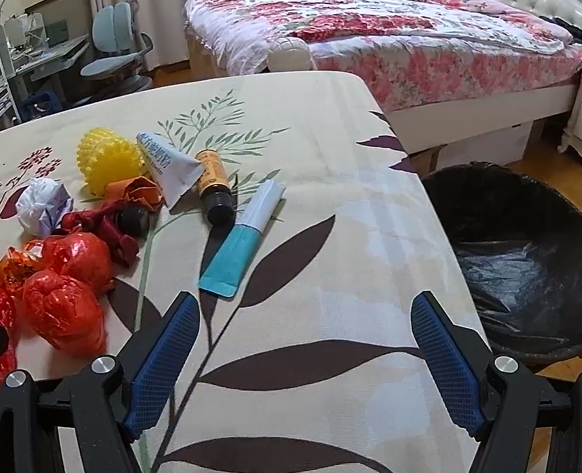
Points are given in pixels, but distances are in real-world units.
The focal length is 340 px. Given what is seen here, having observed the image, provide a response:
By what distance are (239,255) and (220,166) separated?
0.08m

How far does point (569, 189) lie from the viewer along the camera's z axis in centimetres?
117.0

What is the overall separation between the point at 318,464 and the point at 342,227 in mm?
152

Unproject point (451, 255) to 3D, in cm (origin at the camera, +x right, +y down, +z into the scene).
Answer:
(11.0, 1.5, 21.2)

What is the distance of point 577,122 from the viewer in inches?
47.39

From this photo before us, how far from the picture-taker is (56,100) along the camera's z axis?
1.59m

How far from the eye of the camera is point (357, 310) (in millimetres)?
183

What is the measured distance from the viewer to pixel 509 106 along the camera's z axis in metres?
1.02

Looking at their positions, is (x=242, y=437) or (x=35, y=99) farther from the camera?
(x=35, y=99)

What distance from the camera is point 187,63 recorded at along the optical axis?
2.59 metres

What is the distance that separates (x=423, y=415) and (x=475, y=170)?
0.34 m

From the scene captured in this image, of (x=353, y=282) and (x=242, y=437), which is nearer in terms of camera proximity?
(x=242, y=437)

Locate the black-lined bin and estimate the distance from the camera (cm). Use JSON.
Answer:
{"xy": [523, 252], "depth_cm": 36.7}

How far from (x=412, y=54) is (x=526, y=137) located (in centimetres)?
96.2

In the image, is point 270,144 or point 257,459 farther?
point 270,144

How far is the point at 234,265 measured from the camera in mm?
201

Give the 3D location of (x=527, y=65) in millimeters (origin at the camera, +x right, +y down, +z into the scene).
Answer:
(893, -630, 910)

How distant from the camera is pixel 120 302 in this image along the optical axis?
7.40 inches
